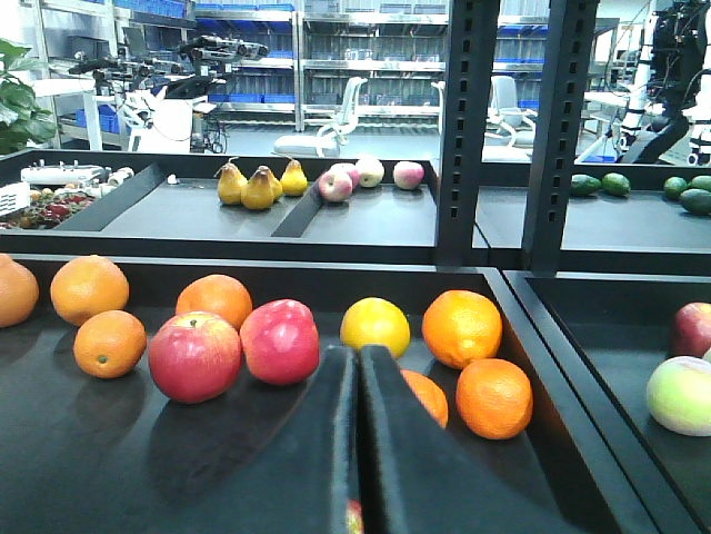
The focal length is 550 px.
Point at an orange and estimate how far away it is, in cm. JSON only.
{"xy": [462, 327], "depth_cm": 63.5}
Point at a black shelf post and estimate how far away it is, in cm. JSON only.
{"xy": [571, 21], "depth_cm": 68.3}
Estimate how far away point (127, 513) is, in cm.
45.5
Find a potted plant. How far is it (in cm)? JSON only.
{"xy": [26, 122], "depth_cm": 227.0}
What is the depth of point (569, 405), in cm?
50.3
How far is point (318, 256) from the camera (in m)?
0.899
